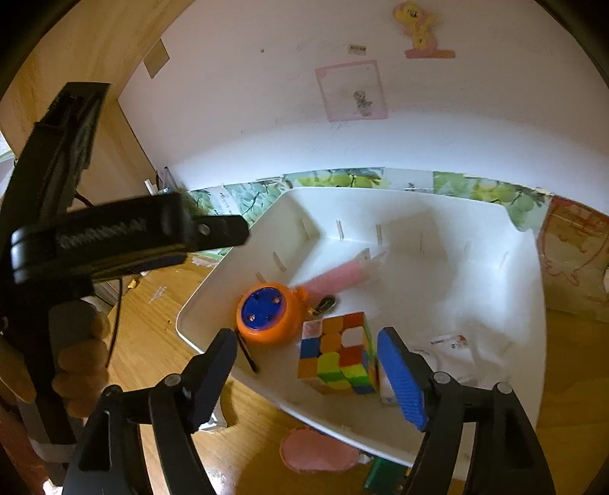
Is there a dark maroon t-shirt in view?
nope
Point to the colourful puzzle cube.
337,352
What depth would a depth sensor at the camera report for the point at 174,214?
The depth is 67 millimeters.
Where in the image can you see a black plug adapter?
The camera can't see the black plug adapter from here.
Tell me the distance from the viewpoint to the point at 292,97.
I'd say 229 millimeters.
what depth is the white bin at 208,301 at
Depth: 241 millimeters.
